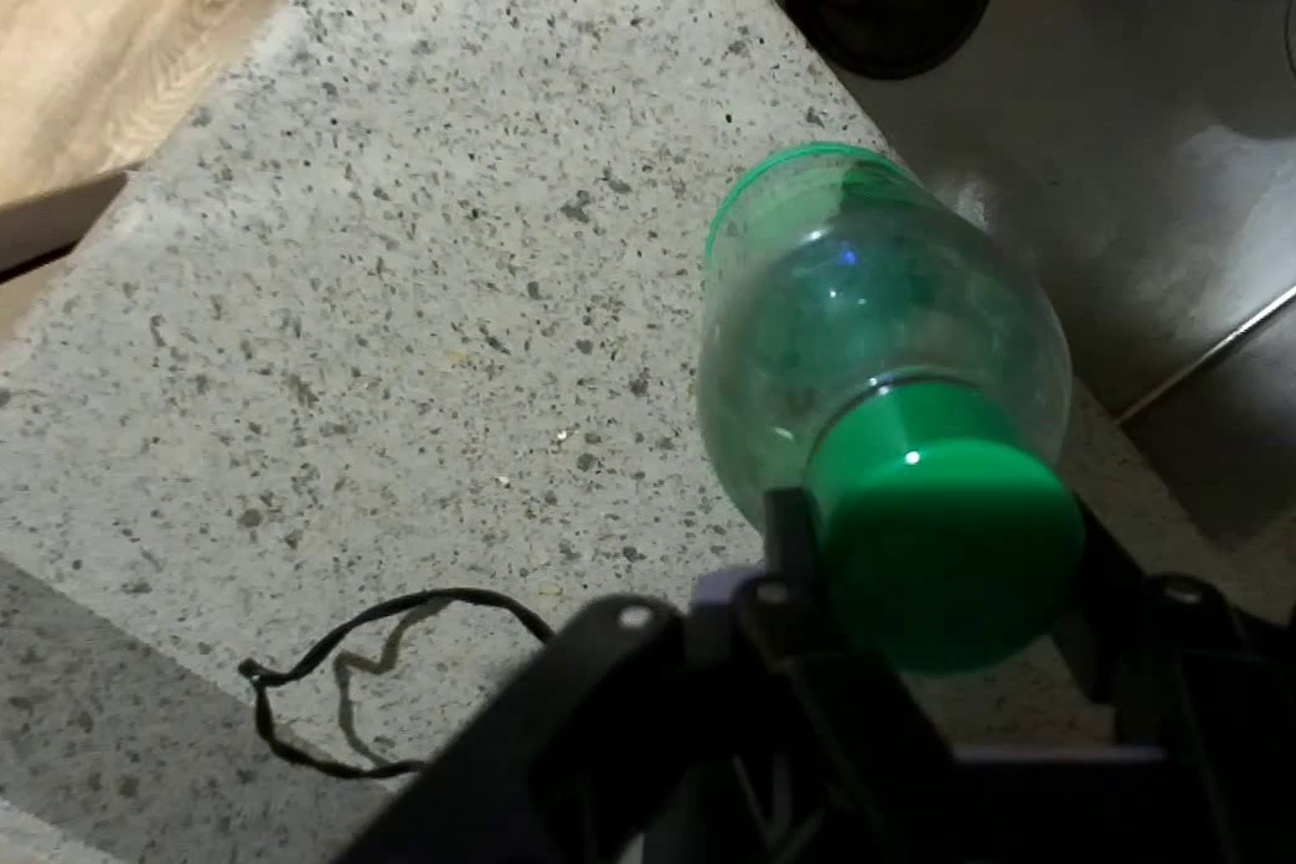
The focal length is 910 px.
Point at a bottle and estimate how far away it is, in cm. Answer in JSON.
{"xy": [869, 298], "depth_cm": 17.9}
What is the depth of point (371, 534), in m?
0.439
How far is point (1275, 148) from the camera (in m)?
0.547
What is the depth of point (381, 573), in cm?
44.8
